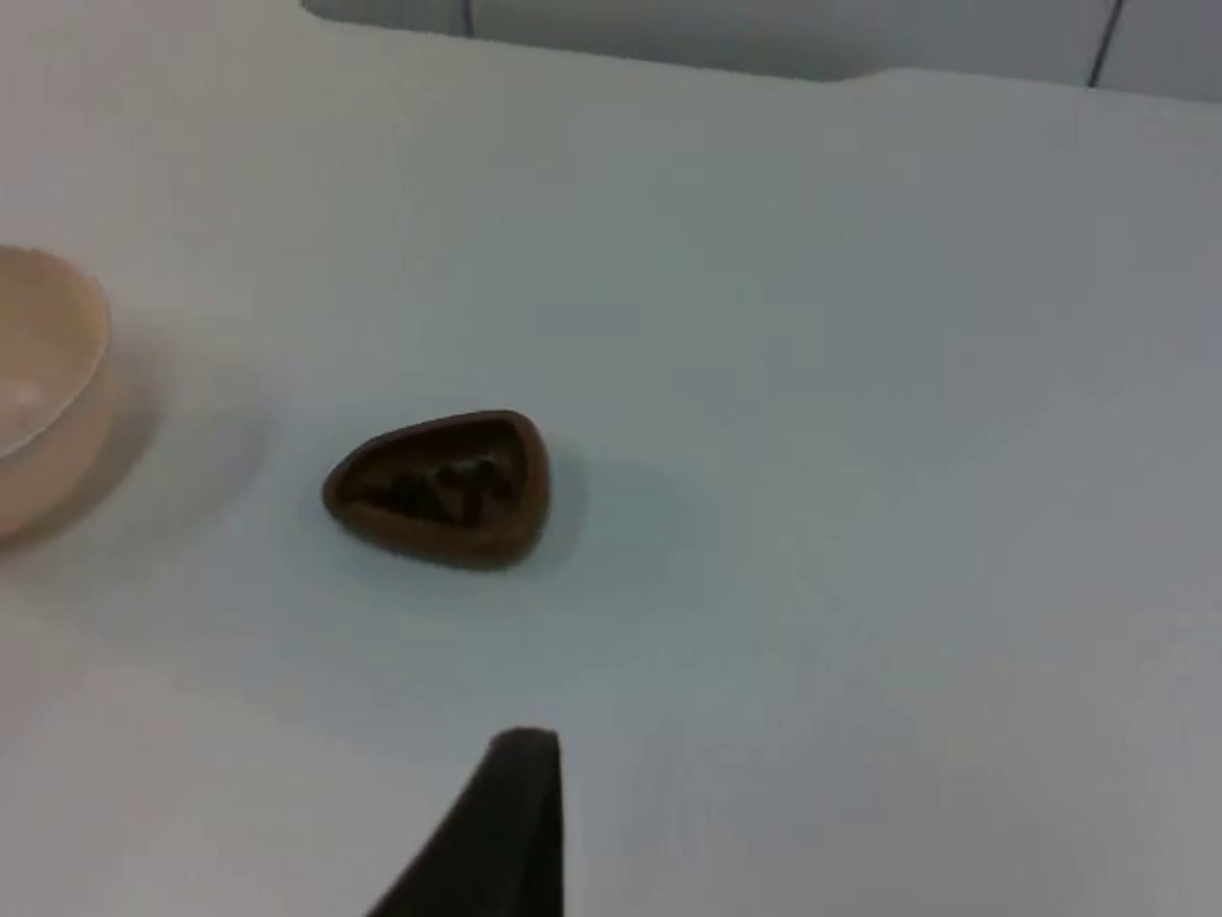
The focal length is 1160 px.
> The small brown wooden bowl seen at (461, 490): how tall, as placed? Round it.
3 cm
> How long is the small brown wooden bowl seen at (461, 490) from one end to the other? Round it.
9 cm
